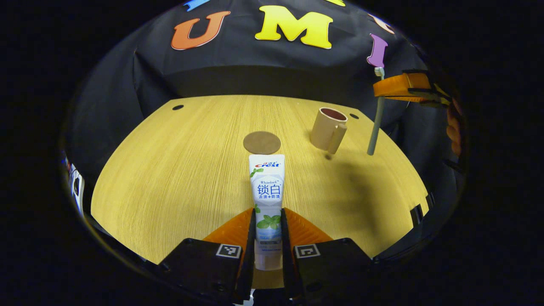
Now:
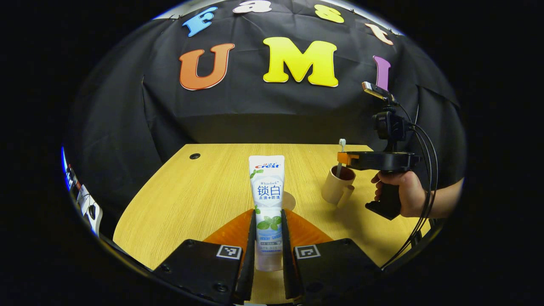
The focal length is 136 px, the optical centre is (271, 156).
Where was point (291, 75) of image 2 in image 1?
[284, 35]
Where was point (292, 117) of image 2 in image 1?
[281, 71]
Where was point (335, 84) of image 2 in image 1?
[329, 46]
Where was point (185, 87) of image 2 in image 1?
[175, 48]
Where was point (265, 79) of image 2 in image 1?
[256, 37]
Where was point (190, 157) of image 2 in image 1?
[173, 109]
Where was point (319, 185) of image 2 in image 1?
[307, 131]
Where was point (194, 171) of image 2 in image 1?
[177, 124]
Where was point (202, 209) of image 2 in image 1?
[177, 152]
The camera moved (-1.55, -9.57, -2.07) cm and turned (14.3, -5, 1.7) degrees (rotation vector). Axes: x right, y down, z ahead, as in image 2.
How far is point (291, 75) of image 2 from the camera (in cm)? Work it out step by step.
In image 1: (284, 35)
Lens distortion: too large to triangulate
Depth by eye ≈ 50.4 cm
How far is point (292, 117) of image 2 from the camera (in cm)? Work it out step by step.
In image 1: (281, 71)
Lens distortion: too large to triangulate
Depth by eye ≈ 60.7 cm
